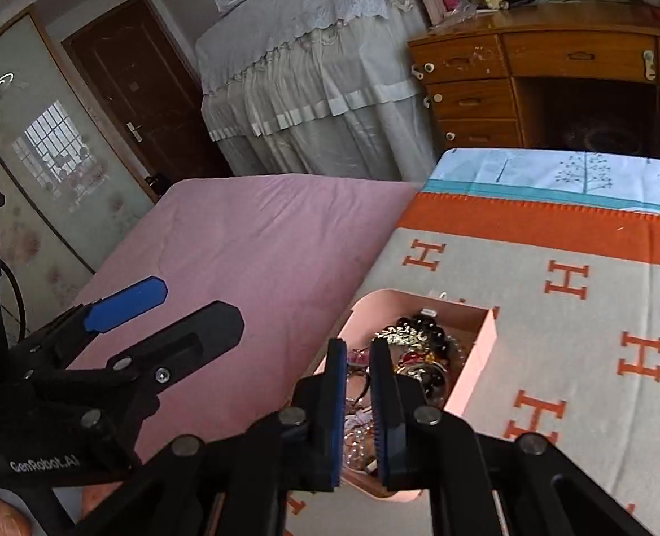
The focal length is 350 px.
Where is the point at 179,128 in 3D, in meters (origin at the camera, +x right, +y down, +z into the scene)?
(-1.423, -1.271, 2.810)

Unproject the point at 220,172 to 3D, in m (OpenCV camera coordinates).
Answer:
(-1.079, -0.916, 3.166)

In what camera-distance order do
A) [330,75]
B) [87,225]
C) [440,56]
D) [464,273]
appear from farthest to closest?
[87,225] → [330,75] → [440,56] → [464,273]

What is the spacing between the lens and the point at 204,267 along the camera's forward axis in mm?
940

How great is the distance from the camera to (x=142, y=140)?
259.7 cm

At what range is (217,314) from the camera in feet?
0.401

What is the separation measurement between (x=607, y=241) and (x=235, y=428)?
1.951ft

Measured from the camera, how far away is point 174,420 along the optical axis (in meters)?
0.592

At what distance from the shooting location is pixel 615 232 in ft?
0.931

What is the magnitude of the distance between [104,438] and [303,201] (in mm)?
867

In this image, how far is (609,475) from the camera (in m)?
0.158

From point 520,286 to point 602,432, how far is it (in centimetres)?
17.3

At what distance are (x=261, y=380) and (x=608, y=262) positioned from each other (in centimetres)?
54.0

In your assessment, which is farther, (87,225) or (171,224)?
(87,225)

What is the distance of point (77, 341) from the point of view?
0.153 metres

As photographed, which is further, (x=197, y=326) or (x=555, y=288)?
(x=555, y=288)

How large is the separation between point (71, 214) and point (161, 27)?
1.910 meters

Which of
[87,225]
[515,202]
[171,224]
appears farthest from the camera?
[87,225]

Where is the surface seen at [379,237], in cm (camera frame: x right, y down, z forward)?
(9.6, -6.0, 67.0)

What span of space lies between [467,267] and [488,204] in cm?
10.8

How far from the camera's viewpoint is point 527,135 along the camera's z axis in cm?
102.1

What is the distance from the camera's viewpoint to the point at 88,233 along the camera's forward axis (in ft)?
6.621

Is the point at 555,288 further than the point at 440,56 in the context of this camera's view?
No
